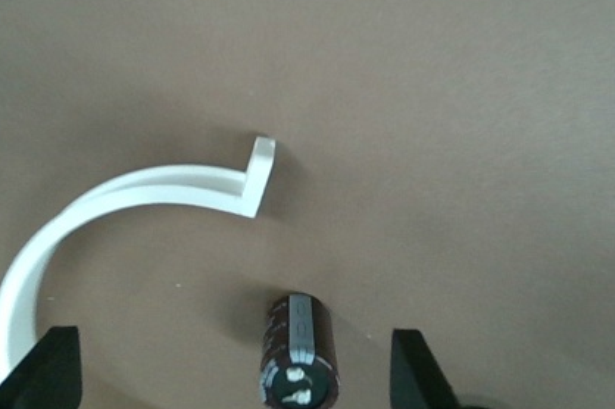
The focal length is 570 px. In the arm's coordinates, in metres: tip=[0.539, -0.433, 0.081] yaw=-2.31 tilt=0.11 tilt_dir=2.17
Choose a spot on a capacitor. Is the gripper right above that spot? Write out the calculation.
Capacitor: at (300, 364)
Going straight down, the gripper lands at: (251, 257)
Error right in the image ~ 0.020 m
Error up in the image ~ -0.020 m
Image right, in the arm's axes = (cos(yaw), sin(yaw)) = (cos(-2.31), sin(-2.31)) = (-0.674, -0.739)
Image up, in the arm's axes = (-sin(yaw), cos(yaw)) = (0.739, -0.674)
Move = error right * image right + error up * image up = 0.020 * (-0.674, -0.739) + (-0.020) * (0.739, -0.674) = (-0.028, -0.001) m
Target = tip + move = (0.539, -0.433) + (-0.028, -0.001) = (0.511, -0.434) m
Distance to move = sqrt((-0.028)**2 + (-0.001)**2) = 0.028 m
Lined up (within 0.02 m)? 0.028 >= 0.02, so no
